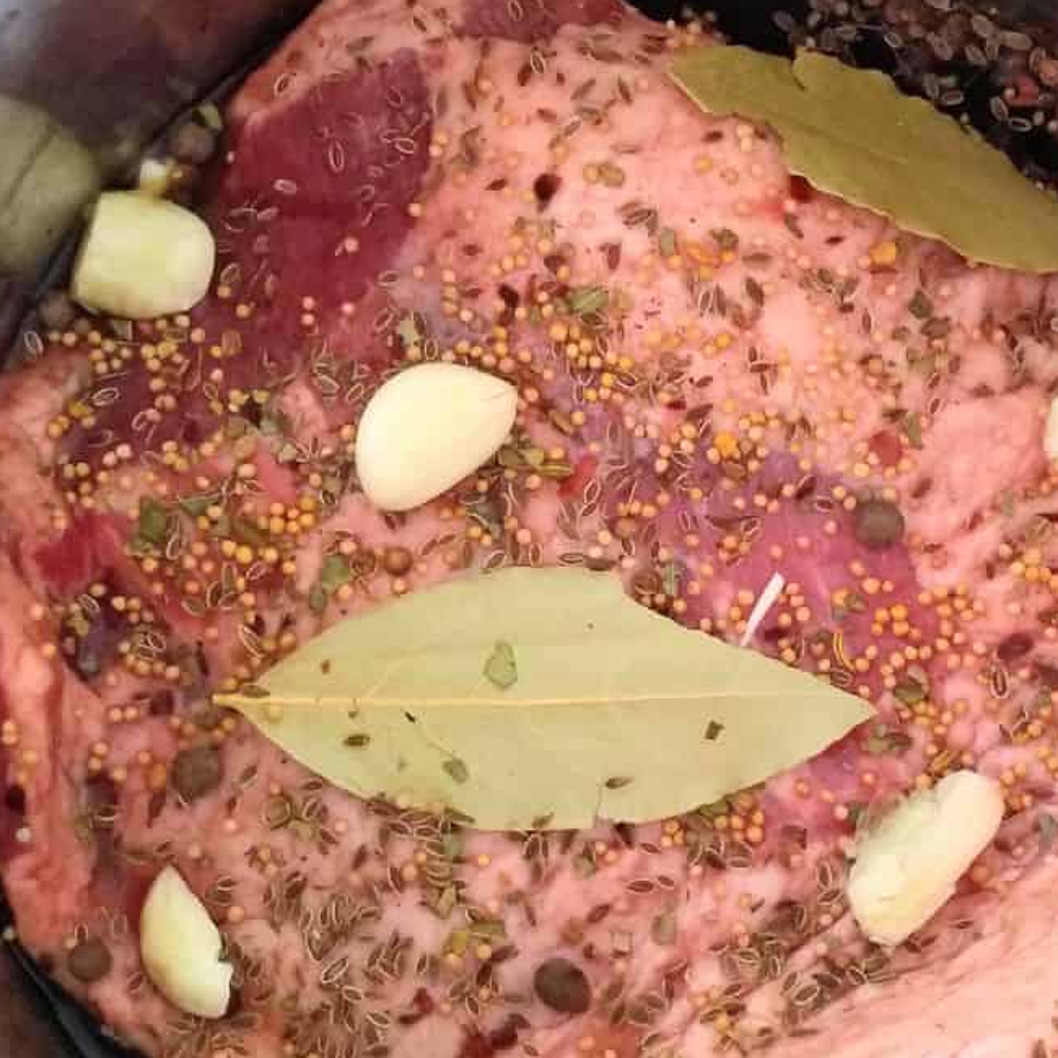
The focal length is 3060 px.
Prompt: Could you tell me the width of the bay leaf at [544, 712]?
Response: 0.032 m

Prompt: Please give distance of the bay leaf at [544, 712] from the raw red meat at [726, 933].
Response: 0.036 m

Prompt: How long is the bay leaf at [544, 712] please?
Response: 0.080 m

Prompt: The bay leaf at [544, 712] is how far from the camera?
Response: 0.378 m

